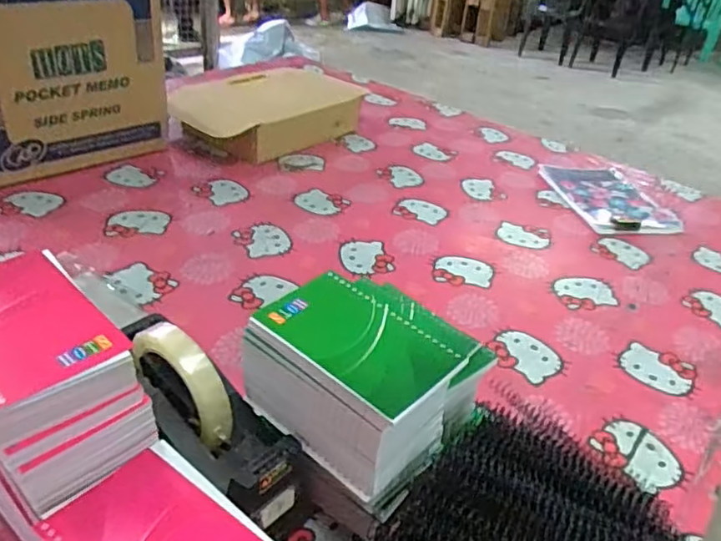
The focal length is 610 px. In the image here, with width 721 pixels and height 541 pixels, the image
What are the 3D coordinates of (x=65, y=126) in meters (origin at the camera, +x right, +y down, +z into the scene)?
(-0.432, -0.211, 0.895)

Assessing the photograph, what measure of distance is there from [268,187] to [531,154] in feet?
1.773

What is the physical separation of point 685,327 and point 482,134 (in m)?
0.624

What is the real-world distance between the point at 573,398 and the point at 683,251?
16.22 inches

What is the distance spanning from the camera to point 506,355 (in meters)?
0.679

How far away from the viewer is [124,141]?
3.213 ft

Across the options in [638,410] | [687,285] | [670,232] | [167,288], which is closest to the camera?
[638,410]

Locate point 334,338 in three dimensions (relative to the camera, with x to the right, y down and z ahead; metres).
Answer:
(-0.018, 0.046, 0.416)

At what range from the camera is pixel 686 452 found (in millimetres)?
590

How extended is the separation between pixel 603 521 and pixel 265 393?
273mm

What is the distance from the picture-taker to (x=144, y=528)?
14.18 inches

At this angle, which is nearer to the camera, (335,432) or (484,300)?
(335,432)

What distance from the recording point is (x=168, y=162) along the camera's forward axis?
101.5 cm

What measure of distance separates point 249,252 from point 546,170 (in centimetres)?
58.7

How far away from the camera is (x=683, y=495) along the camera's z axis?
55.2 centimetres

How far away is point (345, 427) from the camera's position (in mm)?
395

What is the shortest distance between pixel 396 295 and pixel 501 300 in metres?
0.260

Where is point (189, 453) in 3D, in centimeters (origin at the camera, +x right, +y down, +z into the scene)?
(-12.8, 13.8, 45.9)

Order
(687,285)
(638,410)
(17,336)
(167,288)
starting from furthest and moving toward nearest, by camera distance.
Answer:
1. (687,285)
2. (167,288)
3. (638,410)
4. (17,336)

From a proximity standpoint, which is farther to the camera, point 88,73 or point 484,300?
point 88,73

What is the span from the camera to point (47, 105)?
2.834 ft

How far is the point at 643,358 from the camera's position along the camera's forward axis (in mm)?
699

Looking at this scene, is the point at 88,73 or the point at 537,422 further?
the point at 88,73
